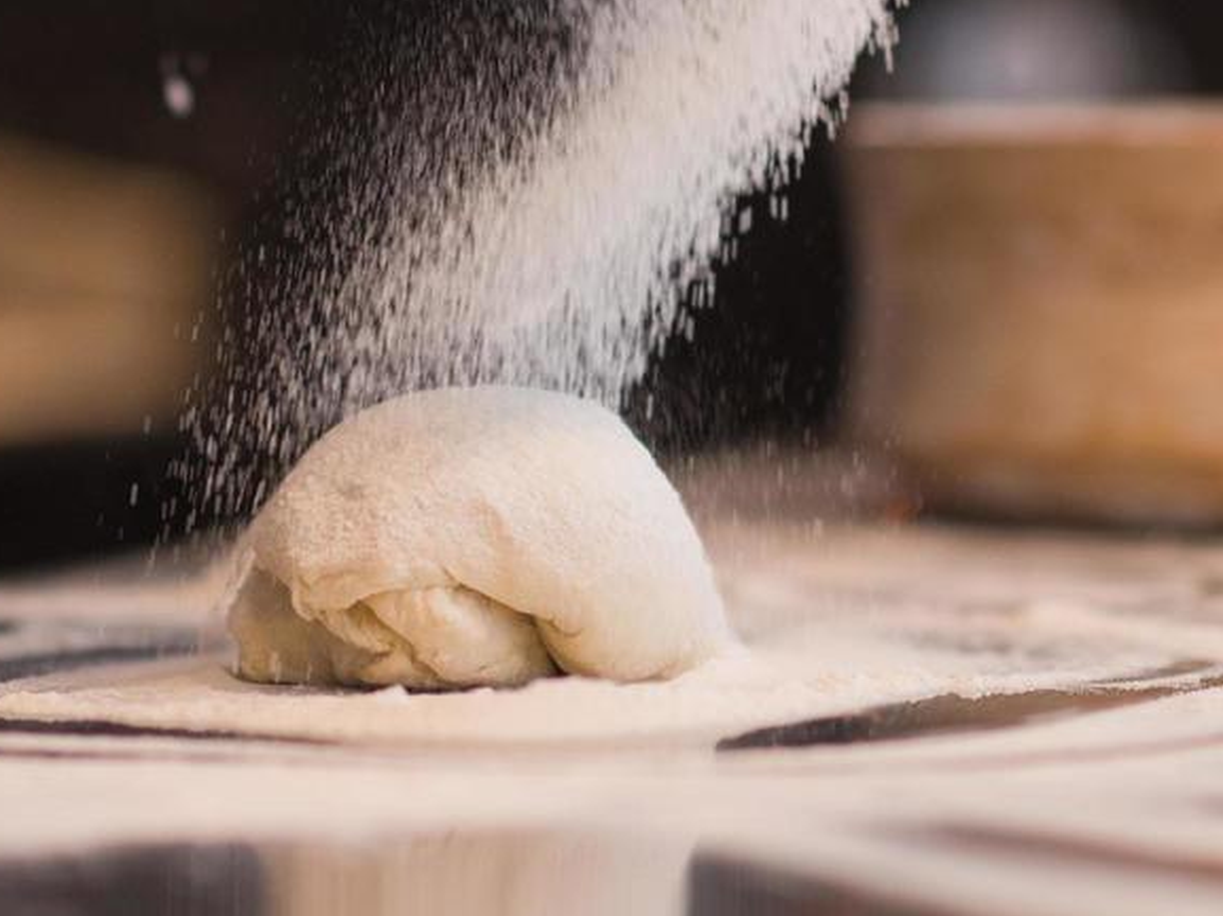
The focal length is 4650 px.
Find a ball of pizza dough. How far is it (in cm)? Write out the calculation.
Location: (475, 552)
Endpoints: (251, 558), (700, 545)
Apparent span = sqrt((700 - 251)**2 + (558 - 545)**2) = 449 px
Actual span ~ 11.2 cm
Distance = focal length * actual span / apparent span = 4650 * 11.2 / 449 = 116.0 cm
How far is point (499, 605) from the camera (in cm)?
116.9
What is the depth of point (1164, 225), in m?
1.501
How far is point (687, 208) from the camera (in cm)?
125.6
